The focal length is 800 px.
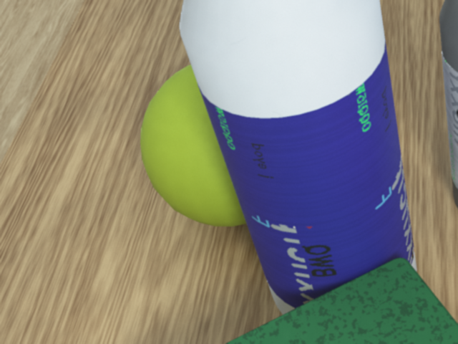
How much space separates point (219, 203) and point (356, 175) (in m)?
0.091

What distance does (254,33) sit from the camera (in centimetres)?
22.8

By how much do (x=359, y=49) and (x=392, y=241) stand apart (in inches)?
3.56

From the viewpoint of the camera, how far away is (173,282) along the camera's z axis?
368mm

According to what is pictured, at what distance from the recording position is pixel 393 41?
0.453 meters

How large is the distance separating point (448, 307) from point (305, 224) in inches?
3.32

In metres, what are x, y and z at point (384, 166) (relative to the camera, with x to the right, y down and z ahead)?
(0.053, -0.002, 0.275)

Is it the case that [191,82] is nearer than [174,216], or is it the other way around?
[191,82]

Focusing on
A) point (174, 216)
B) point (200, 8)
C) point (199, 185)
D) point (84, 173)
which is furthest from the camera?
point (84, 173)

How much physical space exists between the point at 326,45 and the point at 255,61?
0.82 inches

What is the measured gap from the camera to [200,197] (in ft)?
1.126

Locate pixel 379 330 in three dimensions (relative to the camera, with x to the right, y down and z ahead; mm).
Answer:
(52, 55, 278)

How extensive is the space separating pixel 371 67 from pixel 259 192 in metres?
0.059

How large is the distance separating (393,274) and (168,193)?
0.110 m

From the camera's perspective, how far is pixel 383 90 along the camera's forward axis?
258 mm

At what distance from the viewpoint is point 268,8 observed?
22.5 cm

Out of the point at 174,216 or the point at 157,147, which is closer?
the point at 157,147

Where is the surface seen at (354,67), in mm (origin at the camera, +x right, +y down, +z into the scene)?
(38, -31, 240)

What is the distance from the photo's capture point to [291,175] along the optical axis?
26.2 centimetres

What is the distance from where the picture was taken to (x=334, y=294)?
29.3cm

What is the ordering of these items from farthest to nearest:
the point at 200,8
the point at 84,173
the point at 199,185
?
the point at 84,173
the point at 199,185
the point at 200,8

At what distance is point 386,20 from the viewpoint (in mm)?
469

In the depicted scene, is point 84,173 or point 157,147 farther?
point 84,173
